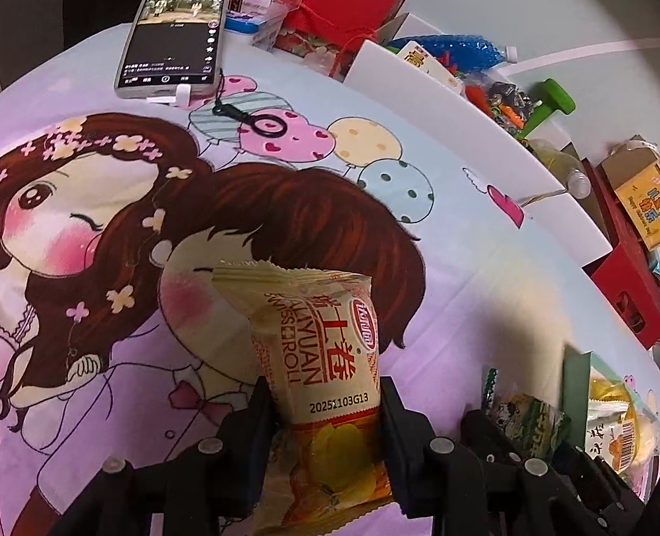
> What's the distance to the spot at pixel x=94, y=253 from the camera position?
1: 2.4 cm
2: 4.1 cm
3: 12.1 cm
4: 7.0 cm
3
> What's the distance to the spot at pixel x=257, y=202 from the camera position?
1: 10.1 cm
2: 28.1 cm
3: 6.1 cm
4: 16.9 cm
4
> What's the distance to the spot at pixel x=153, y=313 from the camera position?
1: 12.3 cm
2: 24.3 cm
1
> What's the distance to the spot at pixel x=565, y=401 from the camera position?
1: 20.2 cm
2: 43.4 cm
1
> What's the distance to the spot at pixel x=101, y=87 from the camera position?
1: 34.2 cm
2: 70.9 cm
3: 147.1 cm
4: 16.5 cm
4
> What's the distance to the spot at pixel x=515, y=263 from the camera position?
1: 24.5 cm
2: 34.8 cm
1
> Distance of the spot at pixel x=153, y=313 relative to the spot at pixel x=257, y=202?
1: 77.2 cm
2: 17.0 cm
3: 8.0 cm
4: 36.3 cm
3
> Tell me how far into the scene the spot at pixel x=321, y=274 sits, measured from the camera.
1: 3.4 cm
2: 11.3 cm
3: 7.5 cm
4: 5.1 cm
2
